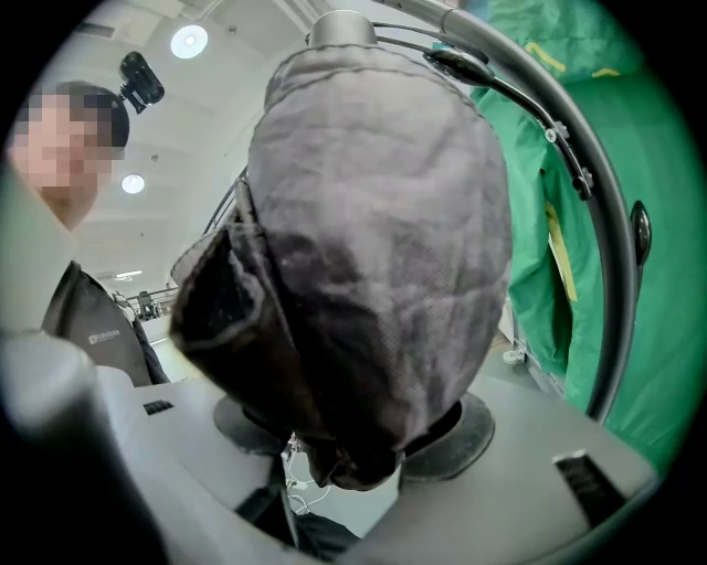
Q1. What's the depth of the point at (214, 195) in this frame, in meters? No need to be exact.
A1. 2.8 m

